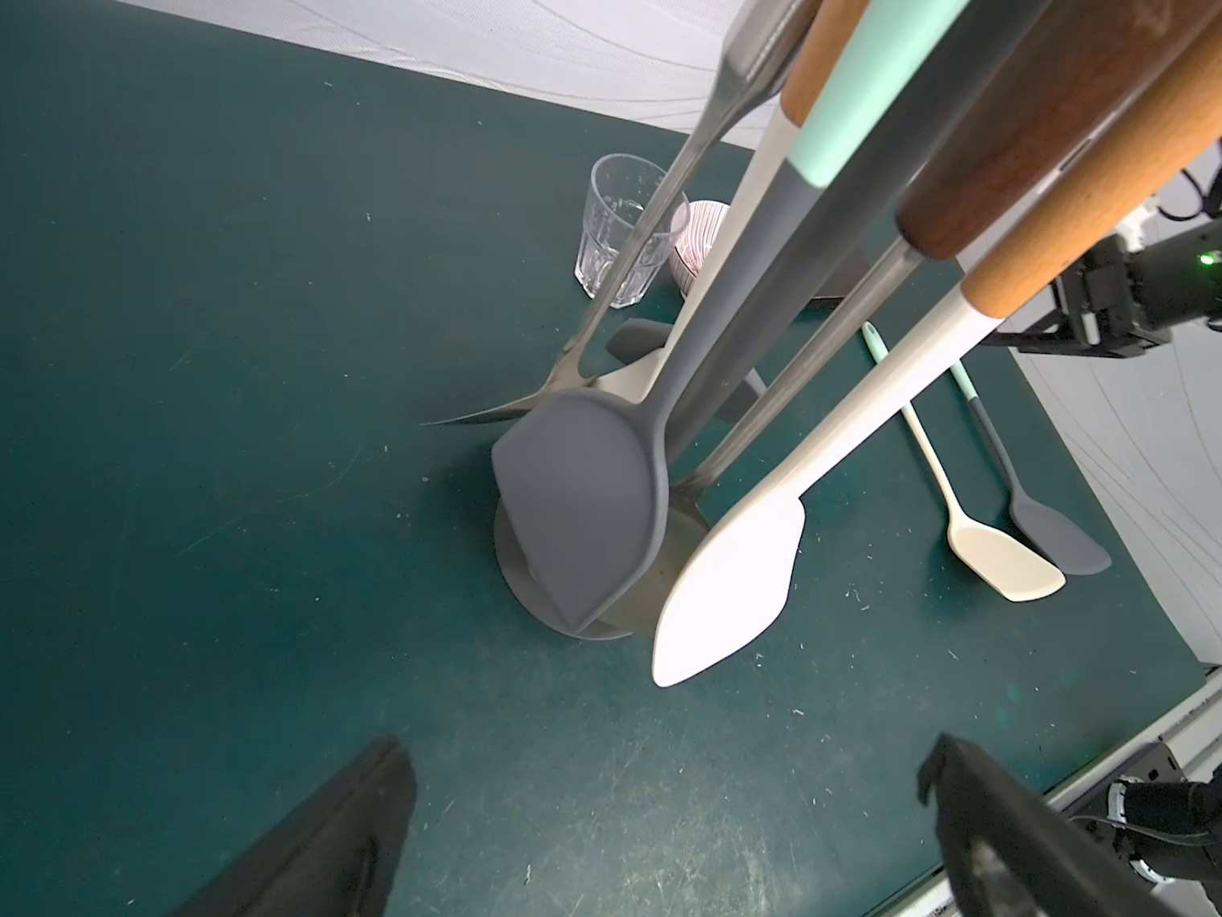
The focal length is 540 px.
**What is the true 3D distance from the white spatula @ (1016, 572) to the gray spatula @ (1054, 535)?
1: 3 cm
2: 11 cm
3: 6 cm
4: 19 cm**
2

